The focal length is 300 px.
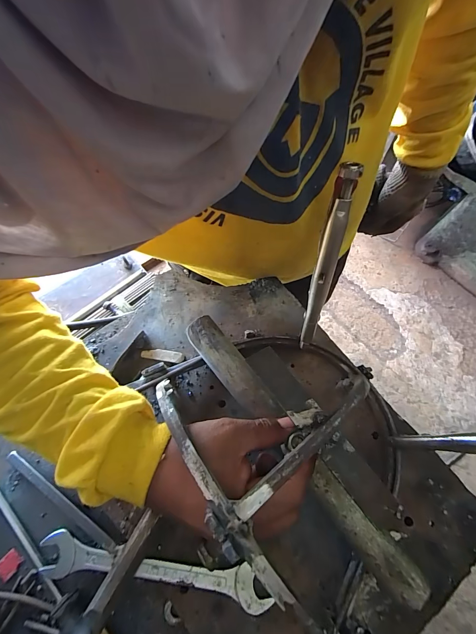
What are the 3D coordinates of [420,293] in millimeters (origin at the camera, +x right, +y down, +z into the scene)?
(803, -105, 1337)

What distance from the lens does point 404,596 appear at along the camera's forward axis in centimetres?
23.0

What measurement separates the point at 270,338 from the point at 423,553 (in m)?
0.242

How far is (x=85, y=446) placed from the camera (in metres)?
0.207

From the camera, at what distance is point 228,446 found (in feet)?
0.725

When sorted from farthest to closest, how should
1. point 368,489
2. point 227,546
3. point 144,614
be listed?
point 144,614
point 368,489
point 227,546

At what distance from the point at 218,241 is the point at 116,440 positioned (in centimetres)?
18.8

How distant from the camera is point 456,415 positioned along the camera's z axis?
3.768ft

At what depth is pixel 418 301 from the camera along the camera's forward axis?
1.318m

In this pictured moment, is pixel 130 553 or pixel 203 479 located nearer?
pixel 203 479

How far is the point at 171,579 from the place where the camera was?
10.60 inches

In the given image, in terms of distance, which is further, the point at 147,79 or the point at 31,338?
the point at 31,338

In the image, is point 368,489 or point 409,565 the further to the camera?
point 409,565

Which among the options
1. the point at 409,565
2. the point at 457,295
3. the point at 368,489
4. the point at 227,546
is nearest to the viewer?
the point at 227,546

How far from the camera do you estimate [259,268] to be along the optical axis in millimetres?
329

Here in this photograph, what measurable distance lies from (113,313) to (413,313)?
1202 mm

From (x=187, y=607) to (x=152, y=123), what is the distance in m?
0.372

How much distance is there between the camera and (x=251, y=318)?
35.7 centimetres

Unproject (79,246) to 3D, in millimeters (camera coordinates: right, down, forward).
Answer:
(-104, -46, 200)

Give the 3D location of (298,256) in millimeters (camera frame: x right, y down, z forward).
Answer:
(62, -62, 310)

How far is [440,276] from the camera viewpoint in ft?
4.499

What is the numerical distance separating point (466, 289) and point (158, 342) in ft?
4.935

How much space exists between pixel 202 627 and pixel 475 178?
148.3 centimetres
